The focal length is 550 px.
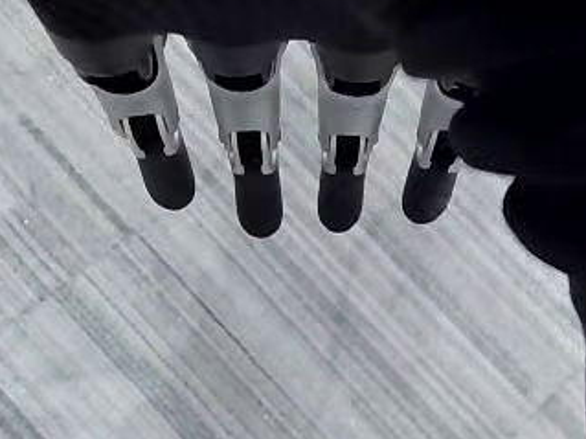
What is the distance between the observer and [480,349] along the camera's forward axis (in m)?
0.595

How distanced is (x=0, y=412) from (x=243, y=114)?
0.531 meters

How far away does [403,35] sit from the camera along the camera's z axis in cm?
6.6

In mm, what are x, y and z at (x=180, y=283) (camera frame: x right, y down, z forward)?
(-119, 71, 615)

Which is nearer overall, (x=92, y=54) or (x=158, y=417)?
(x=92, y=54)

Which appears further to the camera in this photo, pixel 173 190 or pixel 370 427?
pixel 370 427

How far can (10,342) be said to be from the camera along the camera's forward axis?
58.7 centimetres

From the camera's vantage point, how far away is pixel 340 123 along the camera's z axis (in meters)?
0.161

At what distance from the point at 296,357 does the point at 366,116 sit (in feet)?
1.521

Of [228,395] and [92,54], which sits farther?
[228,395]

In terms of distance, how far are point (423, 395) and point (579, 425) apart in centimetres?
18.3

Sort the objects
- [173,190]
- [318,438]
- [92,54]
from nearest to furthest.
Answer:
[92,54] → [173,190] → [318,438]

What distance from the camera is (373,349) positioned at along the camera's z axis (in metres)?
0.593

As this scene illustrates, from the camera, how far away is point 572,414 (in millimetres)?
570

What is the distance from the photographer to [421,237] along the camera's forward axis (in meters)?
0.647

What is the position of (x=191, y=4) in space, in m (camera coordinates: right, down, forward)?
(-0.014, -0.031, 0.091)

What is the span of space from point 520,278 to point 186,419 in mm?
408

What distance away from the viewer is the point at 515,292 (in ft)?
2.041

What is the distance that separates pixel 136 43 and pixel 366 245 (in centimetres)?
54.2

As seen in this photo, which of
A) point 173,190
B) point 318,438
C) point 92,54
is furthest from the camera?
point 318,438

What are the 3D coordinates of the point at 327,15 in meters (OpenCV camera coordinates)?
(0.006, -0.030, 0.088)

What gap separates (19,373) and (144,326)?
0.125 metres

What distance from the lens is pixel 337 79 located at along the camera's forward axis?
0.137 m
